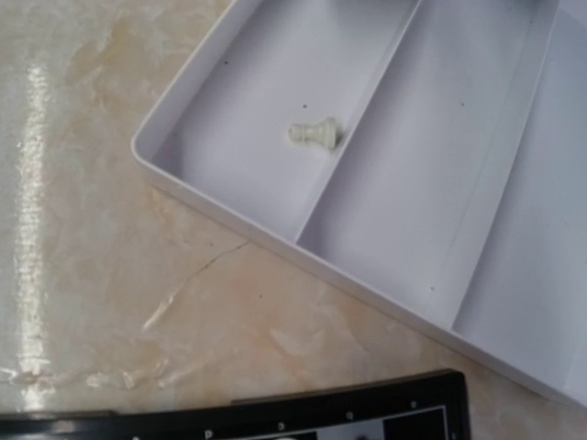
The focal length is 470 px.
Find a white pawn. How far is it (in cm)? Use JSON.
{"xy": [321, 133], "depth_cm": 24.1}
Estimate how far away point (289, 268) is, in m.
0.228
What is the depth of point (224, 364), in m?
0.213
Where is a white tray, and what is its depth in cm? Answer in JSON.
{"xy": [426, 84], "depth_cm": 26.0}
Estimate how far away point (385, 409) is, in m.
0.206
